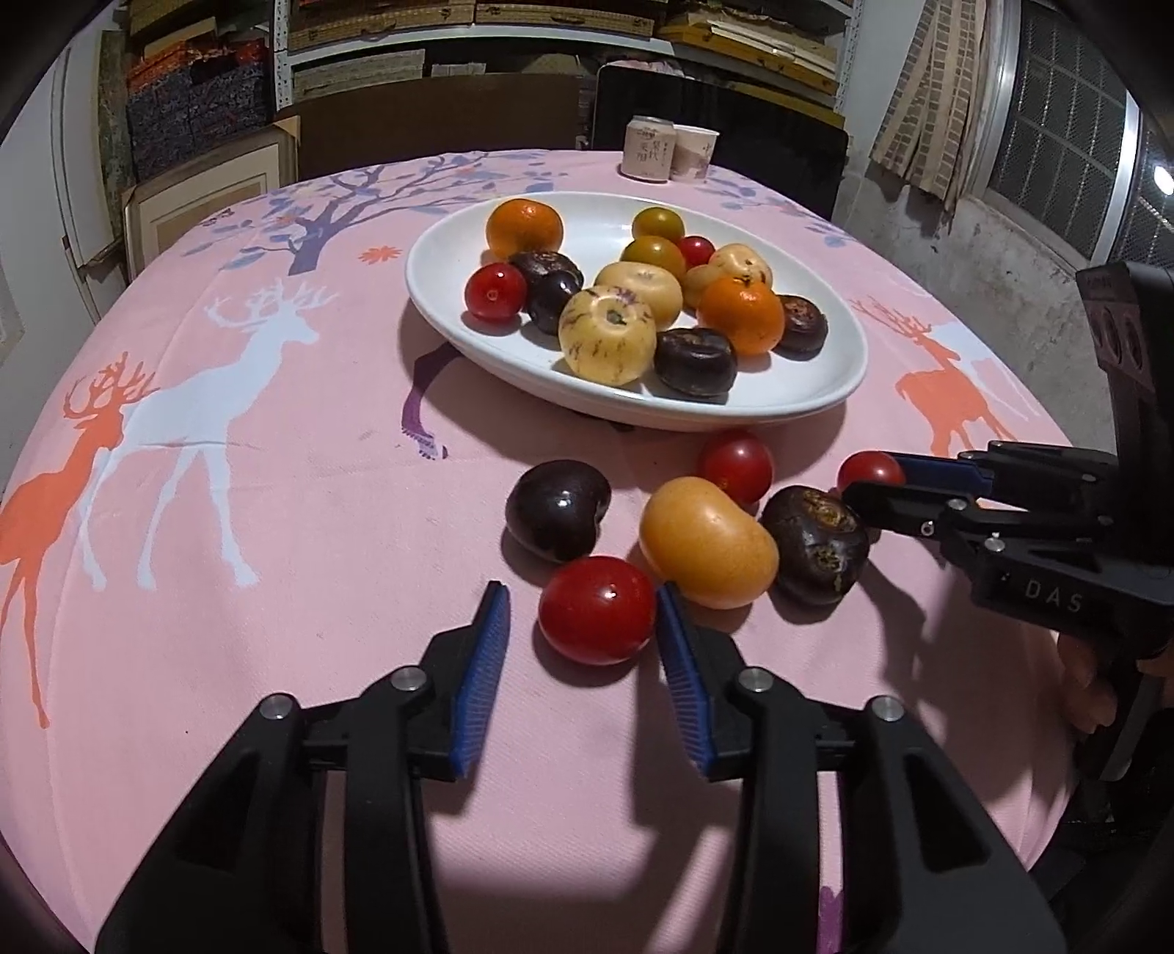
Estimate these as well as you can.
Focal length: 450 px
(1) Sweeping sideways from the photo's centre, which direction gets you to the white plate near (772, 389) before you hit the edge, left or right?
Solution: right
(2) Which side of the image centre is crowded by the white plate near (772, 389), right or left?
Solution: right
